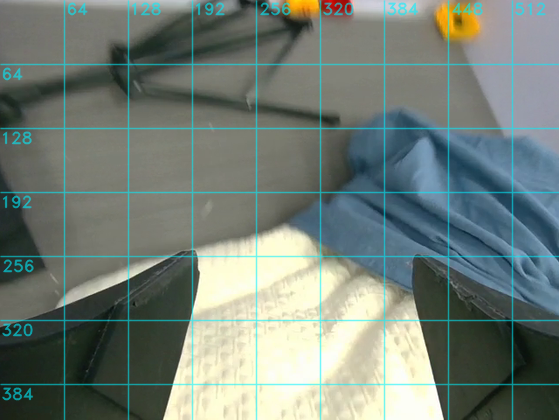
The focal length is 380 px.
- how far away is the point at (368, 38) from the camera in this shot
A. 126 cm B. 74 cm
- B.
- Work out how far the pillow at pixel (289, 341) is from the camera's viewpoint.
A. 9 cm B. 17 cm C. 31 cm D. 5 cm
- C.
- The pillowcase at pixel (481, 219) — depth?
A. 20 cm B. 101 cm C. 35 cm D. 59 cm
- C.
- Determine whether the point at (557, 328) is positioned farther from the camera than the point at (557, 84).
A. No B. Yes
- A.
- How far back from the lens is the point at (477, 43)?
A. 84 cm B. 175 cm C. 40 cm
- A.
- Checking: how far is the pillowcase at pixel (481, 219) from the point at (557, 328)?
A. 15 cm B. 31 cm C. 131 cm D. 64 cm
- B.
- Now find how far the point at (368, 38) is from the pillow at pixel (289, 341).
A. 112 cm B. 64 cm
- B.
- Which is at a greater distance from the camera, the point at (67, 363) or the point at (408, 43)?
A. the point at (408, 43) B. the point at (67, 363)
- A.
